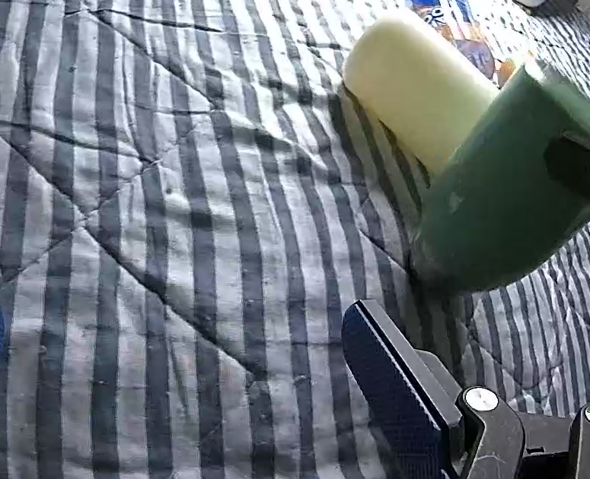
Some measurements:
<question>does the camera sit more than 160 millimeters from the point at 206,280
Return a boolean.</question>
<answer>true</answer>
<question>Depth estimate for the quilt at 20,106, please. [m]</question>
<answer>0.19 meters</answer>
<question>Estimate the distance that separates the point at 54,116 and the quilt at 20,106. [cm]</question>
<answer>2 centimeters</answer>
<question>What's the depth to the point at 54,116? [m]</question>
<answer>0.20 meters</answer>
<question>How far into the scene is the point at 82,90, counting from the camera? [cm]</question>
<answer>22 centimeters</answer>
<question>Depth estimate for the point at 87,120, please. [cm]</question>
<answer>21 centimeters</answer>
